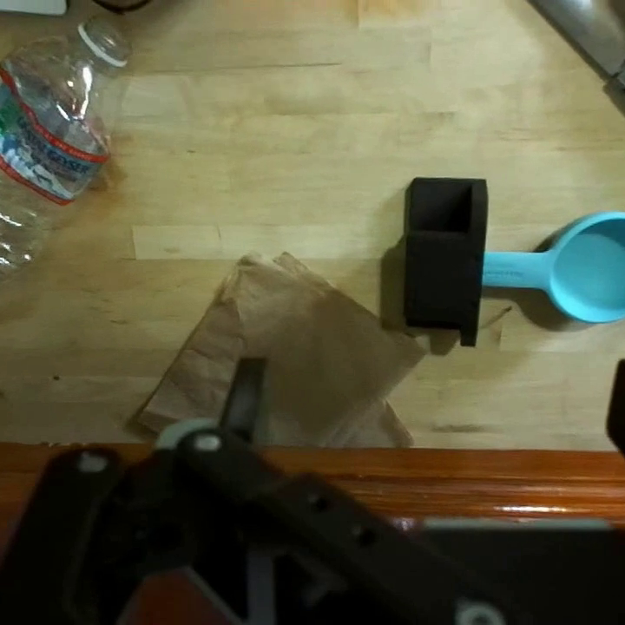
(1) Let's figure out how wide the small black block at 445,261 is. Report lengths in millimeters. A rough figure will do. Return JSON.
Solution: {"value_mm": 46}
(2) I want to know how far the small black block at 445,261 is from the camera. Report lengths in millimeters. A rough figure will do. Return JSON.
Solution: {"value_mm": 374}
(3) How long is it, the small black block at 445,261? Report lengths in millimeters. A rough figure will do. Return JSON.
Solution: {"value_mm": 92}
